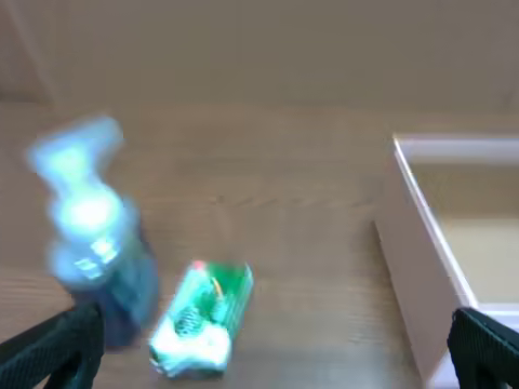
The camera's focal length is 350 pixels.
Prompt: If this shot were printed on clear film and looked at from the back, would the green packet at pixel (190, 340) appear on the left or right of the bottle at pixel (102, 265)?
Response: left

Prompt: If the photo is rotated 90 degrees clockwise, which ends up farther left: the green packet at pixel (190, 340) or the bottle at pixel (102, 265)?
Response: the green packet

Prompt: Sliding the bottle at pixel (102, 265) toward the green packet at pixel (190, 340)? Push it left or right, as the camera sees it?
Response: right

Prompt: If a level laser beam moves upward across the image from its bottom, which of the bottle at pixel (102, 265) or the green packet at pixel (190, 340) does it cross first?
Response: the green packet

